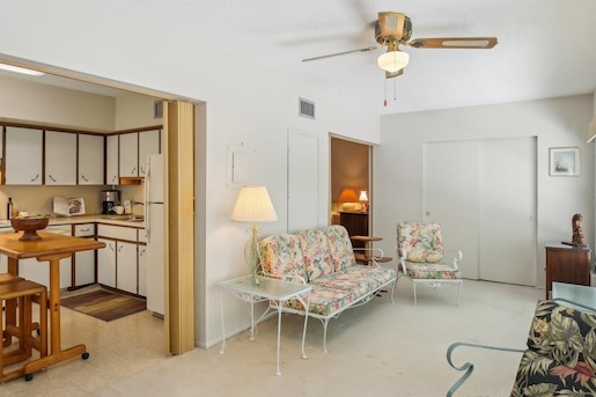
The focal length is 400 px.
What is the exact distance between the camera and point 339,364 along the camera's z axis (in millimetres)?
3143

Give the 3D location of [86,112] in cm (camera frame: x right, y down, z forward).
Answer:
(-278, -112, 500)

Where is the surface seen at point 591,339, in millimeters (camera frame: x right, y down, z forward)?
(1323, 638, 1905)

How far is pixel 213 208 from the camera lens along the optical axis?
3.43 meters

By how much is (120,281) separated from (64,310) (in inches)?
30.5

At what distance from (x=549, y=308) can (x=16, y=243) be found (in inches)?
143

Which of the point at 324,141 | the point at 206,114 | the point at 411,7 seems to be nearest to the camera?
the point at 411,7

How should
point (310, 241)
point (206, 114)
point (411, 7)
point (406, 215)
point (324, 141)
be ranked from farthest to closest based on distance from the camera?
point (406, 215), point (324, 141), point (310, 241), point (206, 114), point (411, 7)

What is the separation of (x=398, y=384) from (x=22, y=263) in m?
4.19

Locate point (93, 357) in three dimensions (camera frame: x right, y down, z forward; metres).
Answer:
(-1.66, 1.28, 3.12)

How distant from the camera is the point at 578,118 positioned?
5.45 m

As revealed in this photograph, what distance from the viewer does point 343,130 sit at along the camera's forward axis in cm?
553

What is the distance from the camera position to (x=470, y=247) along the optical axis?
6.17 meters

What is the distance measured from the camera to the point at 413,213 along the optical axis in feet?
21.4

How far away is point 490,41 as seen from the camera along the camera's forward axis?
2.62 m

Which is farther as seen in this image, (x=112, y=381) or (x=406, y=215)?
(x=406, y=215)

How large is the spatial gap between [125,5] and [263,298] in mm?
2334

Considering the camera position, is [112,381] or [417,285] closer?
[112,381]

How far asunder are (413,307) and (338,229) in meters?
1.23

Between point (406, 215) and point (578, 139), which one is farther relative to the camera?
point (406, 215)

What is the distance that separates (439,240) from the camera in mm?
5333

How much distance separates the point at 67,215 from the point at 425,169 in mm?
5372

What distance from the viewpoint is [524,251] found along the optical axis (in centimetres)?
585
